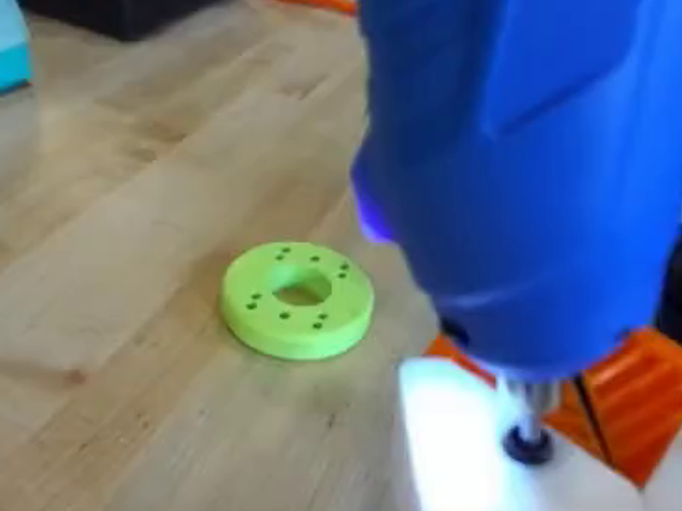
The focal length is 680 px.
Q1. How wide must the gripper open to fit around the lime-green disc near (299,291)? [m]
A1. 0.084 m.

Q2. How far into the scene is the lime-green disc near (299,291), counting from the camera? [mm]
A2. 405 mm.

